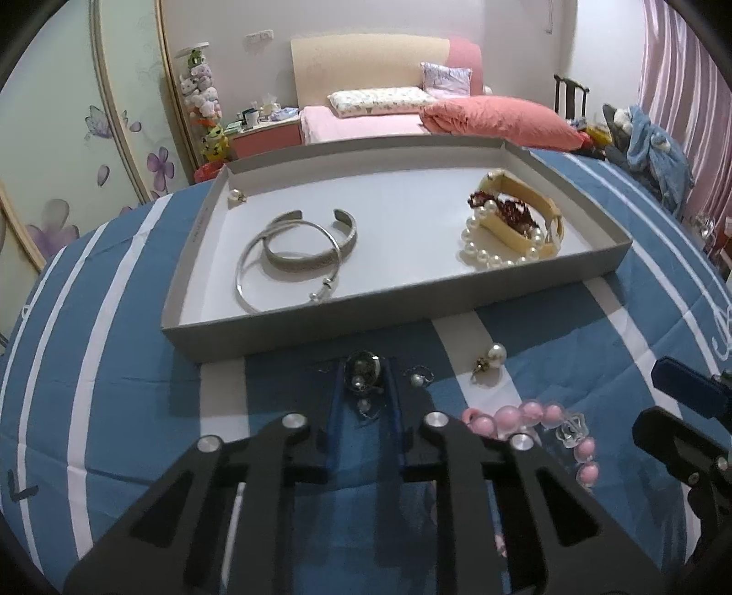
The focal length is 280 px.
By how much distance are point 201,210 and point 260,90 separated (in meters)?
1.99

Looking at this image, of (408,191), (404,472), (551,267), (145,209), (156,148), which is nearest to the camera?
(404,472)

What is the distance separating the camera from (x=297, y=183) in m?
0.26

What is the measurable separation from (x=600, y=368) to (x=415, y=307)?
4.84 inches

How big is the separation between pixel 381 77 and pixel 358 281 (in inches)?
82.02

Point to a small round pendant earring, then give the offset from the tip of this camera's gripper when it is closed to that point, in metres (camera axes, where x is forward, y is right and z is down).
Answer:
[363, 361], offset (-0.005, 0.000, -0.006)

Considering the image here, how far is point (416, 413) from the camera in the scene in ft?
0.28

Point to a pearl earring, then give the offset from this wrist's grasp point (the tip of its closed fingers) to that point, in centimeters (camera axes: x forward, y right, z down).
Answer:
(492, 356), offset (-0.6, 6.2, -0.6)

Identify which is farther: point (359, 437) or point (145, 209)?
point (145, 209)

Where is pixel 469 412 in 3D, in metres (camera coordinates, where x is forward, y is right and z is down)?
(0.109, 0.045, 0.049)

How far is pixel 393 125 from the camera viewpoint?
4.180 feet

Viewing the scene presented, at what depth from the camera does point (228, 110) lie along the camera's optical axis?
4.945 ft

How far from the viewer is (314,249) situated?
189mm

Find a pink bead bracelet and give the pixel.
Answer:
(527,413)

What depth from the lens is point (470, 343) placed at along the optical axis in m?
0.14

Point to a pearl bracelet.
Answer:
[493, 258]

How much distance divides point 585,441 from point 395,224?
18.7 cm

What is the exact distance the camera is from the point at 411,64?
1.49m

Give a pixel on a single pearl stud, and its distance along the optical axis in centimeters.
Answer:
(235, 196), 23.8 centimeters

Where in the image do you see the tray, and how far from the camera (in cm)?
(292, 338), 13.3 cm

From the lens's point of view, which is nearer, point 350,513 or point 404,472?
point 404,472

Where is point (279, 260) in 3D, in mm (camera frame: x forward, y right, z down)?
(174, -55, -25)

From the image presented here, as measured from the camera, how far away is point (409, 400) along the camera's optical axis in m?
0.09
